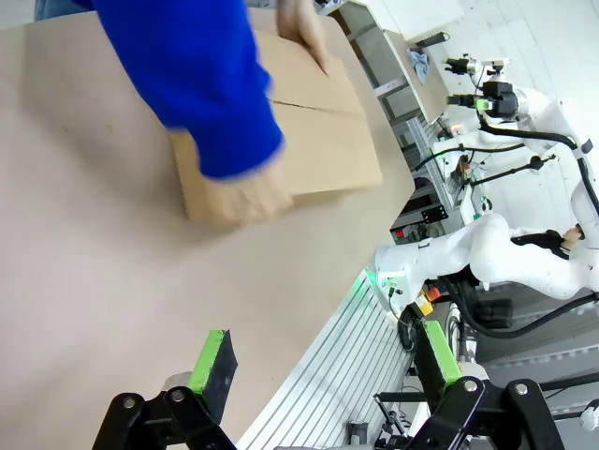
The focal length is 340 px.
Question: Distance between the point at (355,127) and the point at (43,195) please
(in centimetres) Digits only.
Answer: 49.0

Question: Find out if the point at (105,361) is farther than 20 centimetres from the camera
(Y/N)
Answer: Y

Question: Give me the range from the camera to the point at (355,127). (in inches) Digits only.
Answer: 22.7

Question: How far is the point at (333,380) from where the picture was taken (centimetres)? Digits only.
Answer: 74.8

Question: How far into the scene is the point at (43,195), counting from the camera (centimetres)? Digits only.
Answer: 27.7

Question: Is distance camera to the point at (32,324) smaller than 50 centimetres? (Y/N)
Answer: Y

